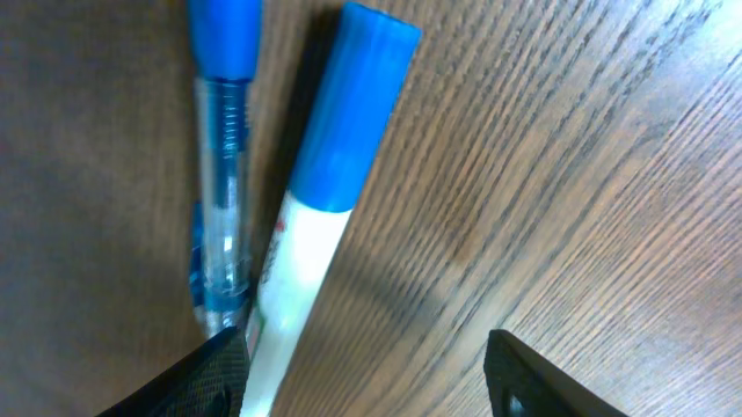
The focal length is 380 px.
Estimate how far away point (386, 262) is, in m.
0.104
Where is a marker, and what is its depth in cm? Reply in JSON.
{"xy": [377, 39], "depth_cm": 6.4}
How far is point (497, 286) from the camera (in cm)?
10.7
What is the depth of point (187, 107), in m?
0.083
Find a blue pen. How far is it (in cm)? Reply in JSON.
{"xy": [225, 19], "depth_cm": 6.4}
